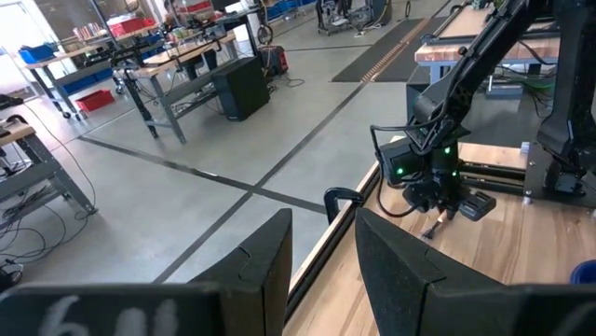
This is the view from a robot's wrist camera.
The surface at 161,185 is farther from the camera than the surface at 548,128 by 2.3 meters.
Checking the surface at 220,85 against the surface at 218,197, the farther from the camera turns out to be the surface at 220,85.
Judging by eye, the surface at 53,230 is 2.5 meters from the camera.
From where the picture was taken, the surface at 120,250 is about 2.1 meters away.
Relative to the camera, the surface at 420,25 sits at a depth of 5.5 meters.
